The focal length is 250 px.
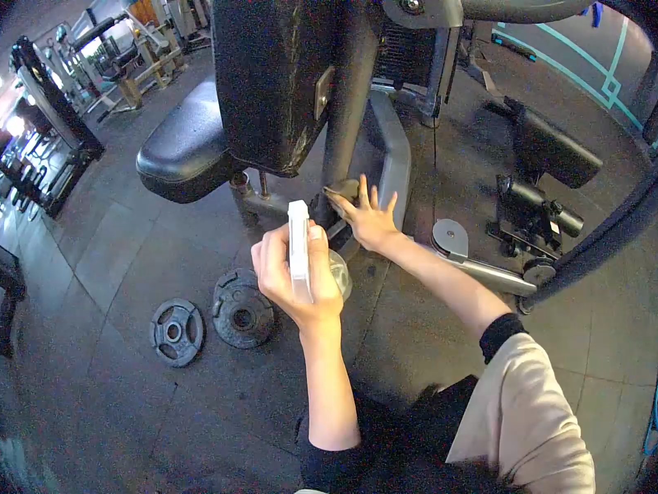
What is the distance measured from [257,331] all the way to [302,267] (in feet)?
1.707

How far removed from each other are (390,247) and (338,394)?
242 mm

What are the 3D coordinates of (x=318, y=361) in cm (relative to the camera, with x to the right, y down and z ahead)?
(-1.0, 11.7, 24.0)

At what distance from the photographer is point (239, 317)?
648 mm

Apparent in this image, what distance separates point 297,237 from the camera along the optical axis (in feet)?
0.715

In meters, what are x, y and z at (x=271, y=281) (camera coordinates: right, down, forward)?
(-0.051, 0.031, 0.219)

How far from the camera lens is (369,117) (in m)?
0.978

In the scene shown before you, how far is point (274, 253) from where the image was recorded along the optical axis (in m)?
0.225

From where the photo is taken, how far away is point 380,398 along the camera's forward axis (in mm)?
644

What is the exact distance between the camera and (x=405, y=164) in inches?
33.84

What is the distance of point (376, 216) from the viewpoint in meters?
0.446

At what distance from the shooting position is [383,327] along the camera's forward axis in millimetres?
710

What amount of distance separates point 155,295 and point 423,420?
3.298 ft

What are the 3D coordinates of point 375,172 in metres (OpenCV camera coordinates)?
(0.170, -0.270, 0.885)

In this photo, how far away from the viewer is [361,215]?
0.453 meters
